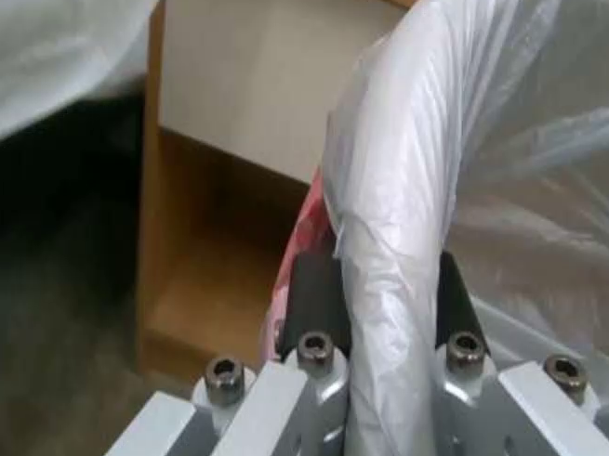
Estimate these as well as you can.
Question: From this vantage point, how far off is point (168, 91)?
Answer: 45.1 cm

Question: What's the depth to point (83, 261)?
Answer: 70.8 cm

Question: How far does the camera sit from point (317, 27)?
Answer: 39.8 cm

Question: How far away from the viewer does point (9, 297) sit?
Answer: 60.9 cm

